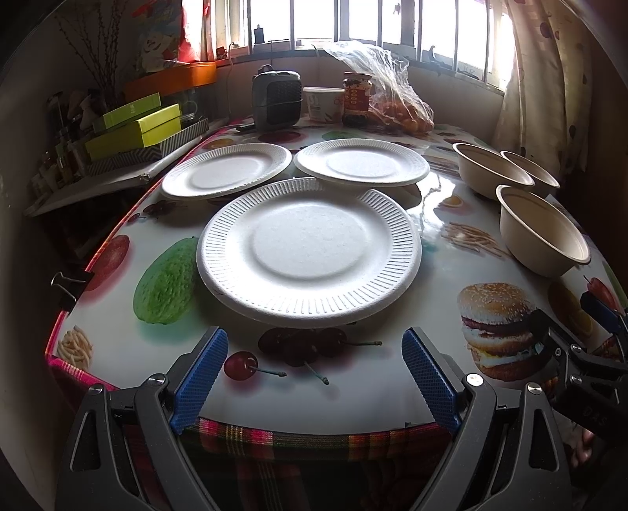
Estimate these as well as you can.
I'd like the distance from the camera to point x=163, y=267. Answer in a sentence.
=> Point x=163, y=267 sits 174 mm from the camera.
I want to know how far point x=283, y=267 is from the camera. Answer in a sentence.
=> From the viewpoint of this photo, point x=283, y=267 is 170 mm away.
depth check: point x=352, y=147 beyond point x=199, y=105? Write 1 for yes and 0 for no.
=> 0
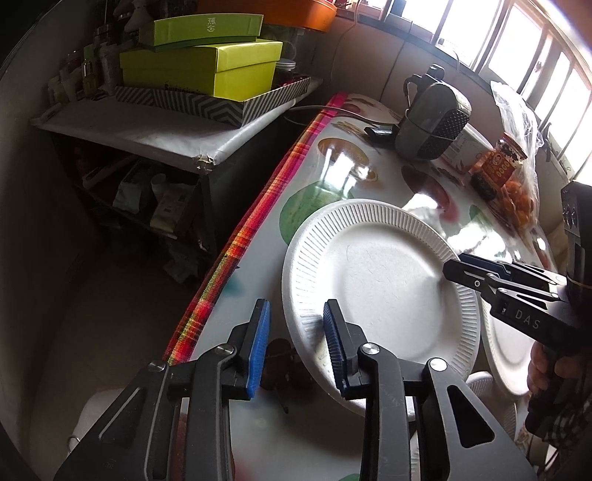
I'd like the distance from the camera to point x=406, y=241. Answer in a sentence.
=> Point x=406, y=241 sits 181 mm from the camera.
I want to know how far point x=305, y=145 is from the camera. Answer in a sentence.
=> From the viewpoint of this photo, point x=305, y=145 is 241 mm away.
depth check: point x=398, y=137 beyond point x=487, y=262? Write 1 for yes and 0 for no.
=> 1
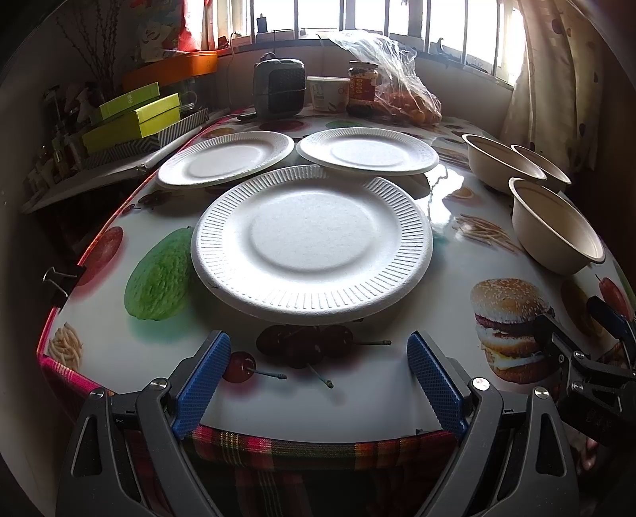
I'd like the distance from the camera to point x=330, y=292. Answer in a sentence.
=> Point x=330, y=292 sits 134 mm from the camera.
I want to know how far point x=233, y=366 is from the camera. Answer in a sentence.
=> From the viewpoint of this photo, point x=233, y=366 is 110 mm away.
depth check: point x=213, y=96 beyond point x=196, y=151? Write 1 for yes and 0 for no.
=> 1
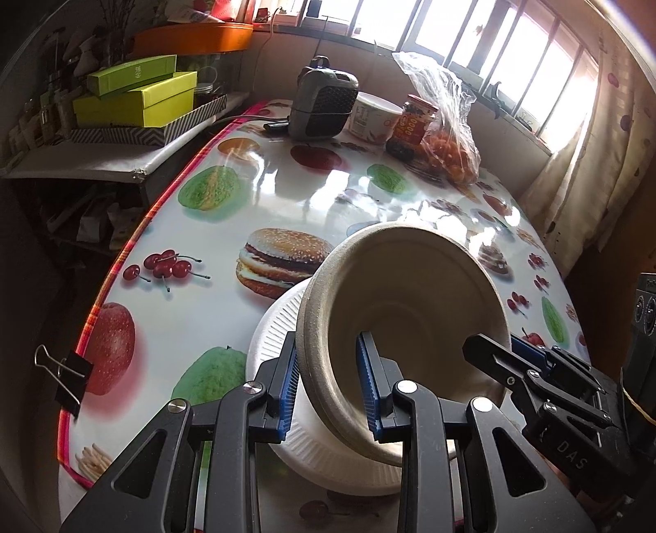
I'd like the distance from the camera to point x=149, y=177. Answer in a sentence.
=> Point x=149, y=177 sits 306 mm from the camera.
I want to know how far point x=433, y=417 is from the camera. Answer in a sentence.
=> From the viewpoint of this photo, point x=433, y=417 is 62 mm away.
depth check: point x=136, y=217 beyond point x=281, y=283? Write 1 for yes and 0 for no.
=> 1
